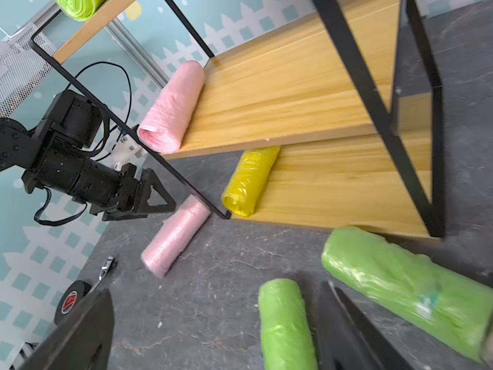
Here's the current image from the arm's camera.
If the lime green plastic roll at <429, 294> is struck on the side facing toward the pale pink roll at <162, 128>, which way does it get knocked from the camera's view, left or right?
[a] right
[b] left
a
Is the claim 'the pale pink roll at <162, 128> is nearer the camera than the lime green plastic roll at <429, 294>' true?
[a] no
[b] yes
a
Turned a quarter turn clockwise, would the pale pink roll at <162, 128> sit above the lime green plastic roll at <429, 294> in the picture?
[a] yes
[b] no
a
